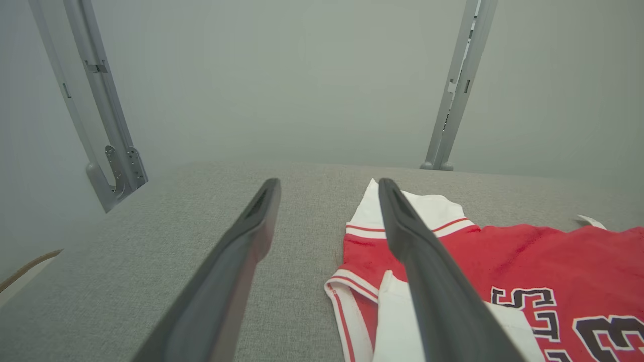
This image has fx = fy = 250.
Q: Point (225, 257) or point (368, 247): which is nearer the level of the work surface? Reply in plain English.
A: It's point (368, 247).
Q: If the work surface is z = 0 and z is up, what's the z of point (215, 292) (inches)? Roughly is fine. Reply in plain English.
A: It's 6 in up.
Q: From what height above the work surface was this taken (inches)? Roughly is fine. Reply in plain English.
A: It's 8 in up.
